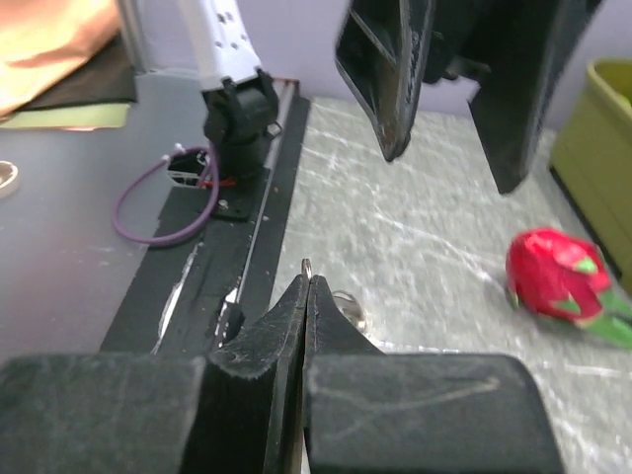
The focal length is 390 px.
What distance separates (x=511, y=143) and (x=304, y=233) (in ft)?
1.208

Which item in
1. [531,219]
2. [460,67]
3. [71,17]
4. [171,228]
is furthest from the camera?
[71,17]

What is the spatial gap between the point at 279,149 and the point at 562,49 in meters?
0.512

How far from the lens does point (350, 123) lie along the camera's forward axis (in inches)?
27.75

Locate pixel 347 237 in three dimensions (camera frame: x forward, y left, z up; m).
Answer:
(0.516, -0.031, -0.003)

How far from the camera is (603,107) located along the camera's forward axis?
527 mm

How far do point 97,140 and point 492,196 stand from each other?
24.35 inches

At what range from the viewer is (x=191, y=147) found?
0.595 metres

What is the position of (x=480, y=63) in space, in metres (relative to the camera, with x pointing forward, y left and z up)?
(0.202, -0.082, 0.090)

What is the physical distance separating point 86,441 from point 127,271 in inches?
18.14

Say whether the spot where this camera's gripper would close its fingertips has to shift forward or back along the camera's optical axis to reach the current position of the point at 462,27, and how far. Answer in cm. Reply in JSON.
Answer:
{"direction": "forward", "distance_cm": 3.7}

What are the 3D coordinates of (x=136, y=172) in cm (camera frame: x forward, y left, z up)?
(55.3, 26.7, 9.0)

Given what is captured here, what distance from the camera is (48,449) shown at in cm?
3.0

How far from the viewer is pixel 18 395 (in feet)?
0.105

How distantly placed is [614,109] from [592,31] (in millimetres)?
262

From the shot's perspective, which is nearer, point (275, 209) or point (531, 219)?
point (275, 209)

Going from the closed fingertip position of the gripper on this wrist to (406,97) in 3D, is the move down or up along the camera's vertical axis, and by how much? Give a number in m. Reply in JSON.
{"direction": "up", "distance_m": 0.070}

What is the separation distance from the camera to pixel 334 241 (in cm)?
51.0

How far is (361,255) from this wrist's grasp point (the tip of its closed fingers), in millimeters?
353

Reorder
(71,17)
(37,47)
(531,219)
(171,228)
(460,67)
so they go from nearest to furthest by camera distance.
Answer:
(460,67), (171,228), (531,219), (37,47), (71,17)

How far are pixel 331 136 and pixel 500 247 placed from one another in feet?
1.073

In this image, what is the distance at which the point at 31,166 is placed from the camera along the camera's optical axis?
21.28 inches

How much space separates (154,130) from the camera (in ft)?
2.043

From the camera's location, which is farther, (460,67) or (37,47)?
(37,47)

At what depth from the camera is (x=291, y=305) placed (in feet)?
0.356

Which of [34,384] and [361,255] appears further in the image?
[361,255]

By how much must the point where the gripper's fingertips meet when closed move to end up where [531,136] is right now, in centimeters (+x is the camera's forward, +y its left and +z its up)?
(0.5, -8.9, 5.8)
